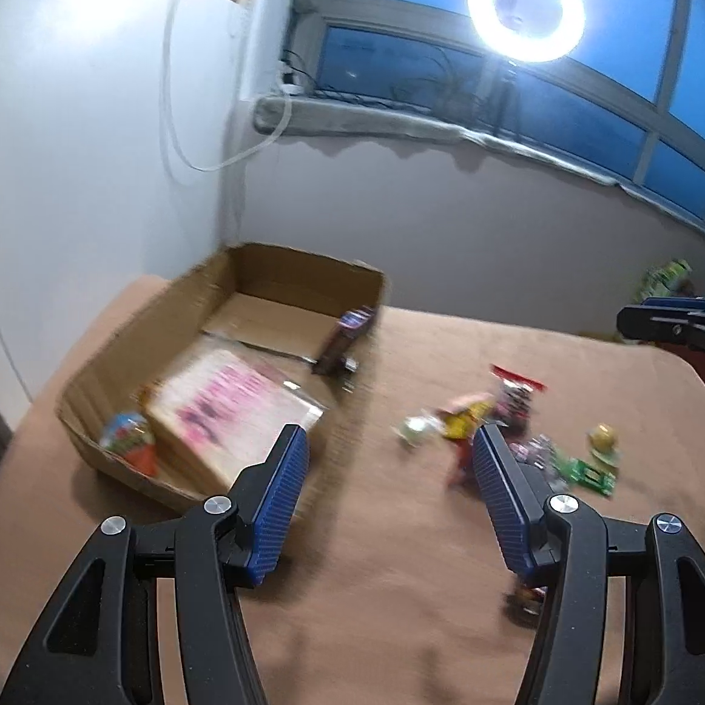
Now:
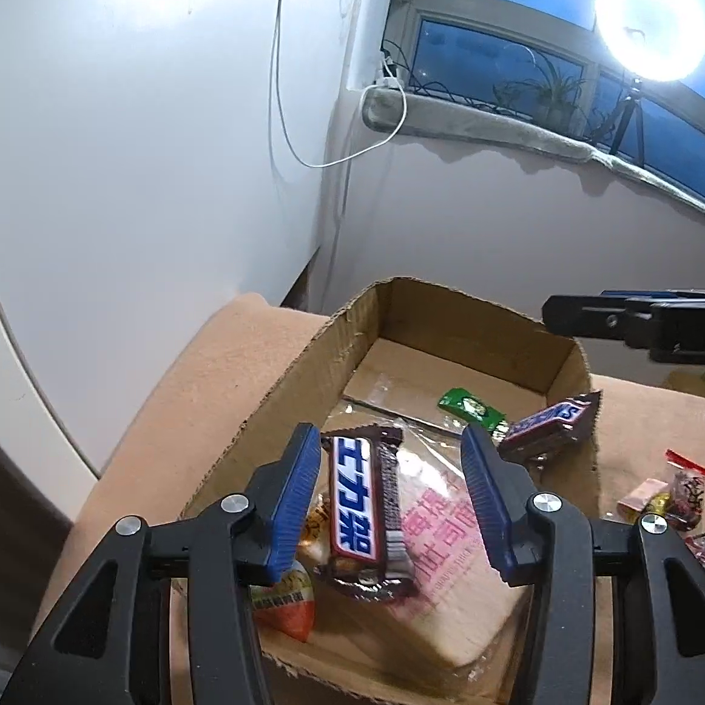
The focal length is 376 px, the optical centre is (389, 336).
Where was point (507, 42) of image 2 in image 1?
[408, 40]
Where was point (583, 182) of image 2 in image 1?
[456, 161]
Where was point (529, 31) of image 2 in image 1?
[430, 29]
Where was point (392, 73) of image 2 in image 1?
[290, 80]
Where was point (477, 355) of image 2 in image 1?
[312, 299]
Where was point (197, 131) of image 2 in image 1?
[102, 150]
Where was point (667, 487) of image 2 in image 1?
[491, 397]
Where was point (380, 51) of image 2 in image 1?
[279, 61]
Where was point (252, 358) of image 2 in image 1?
hidden
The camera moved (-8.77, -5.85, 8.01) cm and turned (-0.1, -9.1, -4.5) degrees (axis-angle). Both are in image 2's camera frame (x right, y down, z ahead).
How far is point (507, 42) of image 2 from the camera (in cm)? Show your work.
Same point in image 1: (408, 40)
Lens distortion: too large to triangulate
Depth ≈ 96.5 cm
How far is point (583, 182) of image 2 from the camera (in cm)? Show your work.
Same point in image 1: (456, 161)
Lens distortion: too large to triangulate
Depth ≈ 59.3 cm
